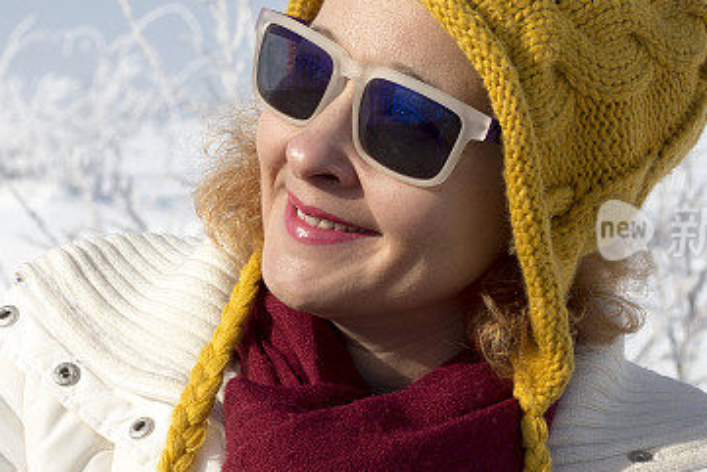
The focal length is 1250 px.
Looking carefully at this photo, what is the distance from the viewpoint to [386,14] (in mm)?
1305

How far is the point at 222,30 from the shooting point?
3285mm

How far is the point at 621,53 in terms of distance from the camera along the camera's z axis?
134cm

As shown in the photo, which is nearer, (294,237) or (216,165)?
(294,237)

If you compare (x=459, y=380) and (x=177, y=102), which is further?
(x=177, y=102)

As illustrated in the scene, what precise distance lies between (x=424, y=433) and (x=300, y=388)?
0.45 feet

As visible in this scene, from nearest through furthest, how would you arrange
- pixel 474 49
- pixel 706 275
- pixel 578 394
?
pixel 474 49, pixel 578 394, pixel 706 275

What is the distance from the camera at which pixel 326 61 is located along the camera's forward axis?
1.31 metres

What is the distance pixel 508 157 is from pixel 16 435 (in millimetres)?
634

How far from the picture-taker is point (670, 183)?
11.2 ft

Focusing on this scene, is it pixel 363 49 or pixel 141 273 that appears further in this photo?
pixel 141 273

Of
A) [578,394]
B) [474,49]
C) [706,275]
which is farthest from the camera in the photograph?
[706,275]

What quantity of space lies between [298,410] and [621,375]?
47cm

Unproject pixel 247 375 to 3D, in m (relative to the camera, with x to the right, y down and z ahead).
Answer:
(-0.12, 0.15, 1.38)

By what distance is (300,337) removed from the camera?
4.56 ft

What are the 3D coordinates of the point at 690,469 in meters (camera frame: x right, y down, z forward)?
(0.37, 0.25, 1.40)

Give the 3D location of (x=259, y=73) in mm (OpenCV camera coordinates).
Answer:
(-105, -181, 1383)

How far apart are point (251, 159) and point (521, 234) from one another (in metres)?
0.43

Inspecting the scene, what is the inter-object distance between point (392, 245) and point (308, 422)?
0.67 feet

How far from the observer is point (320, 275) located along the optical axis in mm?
1321

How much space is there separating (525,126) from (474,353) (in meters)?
0.32

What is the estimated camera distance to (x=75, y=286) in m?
1.48

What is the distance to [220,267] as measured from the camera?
153 centimetres
